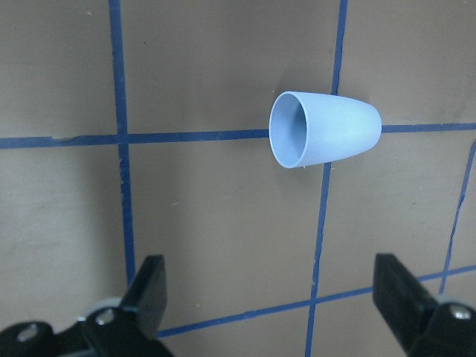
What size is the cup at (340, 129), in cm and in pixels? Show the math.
True size ~ 12.1 cm
Edges: (269, 129), (381, 129)
Size in the image = 381 - 269 = 112 px
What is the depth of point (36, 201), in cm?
34.5
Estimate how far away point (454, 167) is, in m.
0.502
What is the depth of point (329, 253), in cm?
47.6
